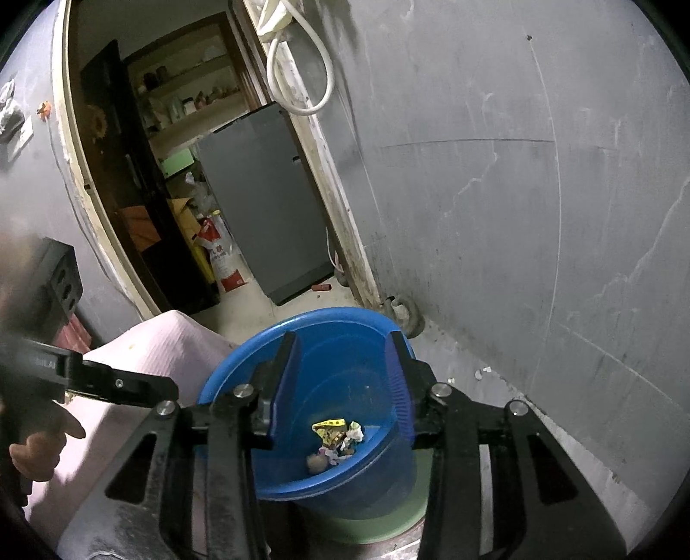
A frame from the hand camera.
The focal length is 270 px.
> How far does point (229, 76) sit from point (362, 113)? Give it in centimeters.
Looks like 164.7 cm.
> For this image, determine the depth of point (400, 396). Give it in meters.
Point (400, 396) sits about 0.089 m away.
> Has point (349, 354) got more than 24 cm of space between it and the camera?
Yes.
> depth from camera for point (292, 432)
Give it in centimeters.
That's 39.7 cm.
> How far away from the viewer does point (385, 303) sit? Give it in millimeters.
973 mm, roughly.
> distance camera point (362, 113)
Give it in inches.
Around 24.1 in.
